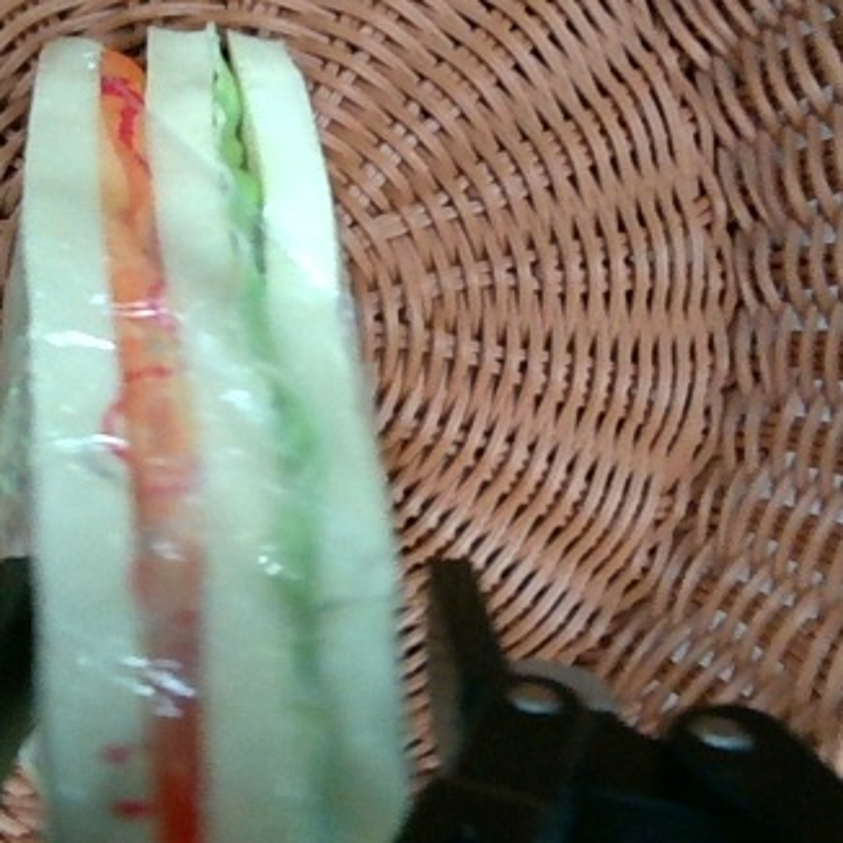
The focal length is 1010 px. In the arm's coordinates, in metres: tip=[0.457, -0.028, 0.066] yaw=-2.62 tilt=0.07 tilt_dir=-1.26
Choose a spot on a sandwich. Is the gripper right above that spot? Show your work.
Sandwich: at (192, 536)
Where the gripper would land: (243, 614)
Error right in the image ≈ -0.004 m
Error up in the image ≈ 0.024 m
Image right, in the arm's axes = (cos(yaw), sin(yaw)) = (cos(-2.62), sin(-2.62)) = (-0.867, -0.498)
Image up, in the arm's axes = (-sin(yaw), cos(yaw)) = (0.498, -0.867)
Move = error right · image right + error up · image up = -0.004 · (-0.867, -0.498) + 0.024 · (0.498, -0.867) = (0.015, -0.019) m
Goal = tip + move = (0.457, -0.028) + (0.015, -0.019) = (0.472, -0.047) m
Distance to move = √(0.015² + (-0.019)²) = 0.024 m
Lined up (within 0.02 m)? 0.024 ≥ 0.02, so no
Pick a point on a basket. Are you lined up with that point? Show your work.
Basket: at (725, 177)
Where the gripper would land: (243, 614)
Error right in the image ≈ 0.099 m
Error up in the image ≈ 0.071 m
Image right, in the arm's axes = (cos(yaw), sin(yaw)) = (cos(-2.62), sin(-2.62)) = (-0.867, -0.498)
Image up, in the arm's axes = (-sin(yaw), cos(yaw)) = (0.498, -0.867)
Move = error right · image right + error up · image up = 0.099 · (-0.867, -0.498) + 0.071 · (0.498, -0.867) = (-0.050, -0.111) m
Goal = tip + move = (0.457, -0.028) + (-0.050, -0.111) = (0.407, -0.139) m
Distance to move = √((-0.050)² + (-0.111)²) = 0.122 m
Lined up (within 0.02 m)? 0.122 ≥ 0.02, so no
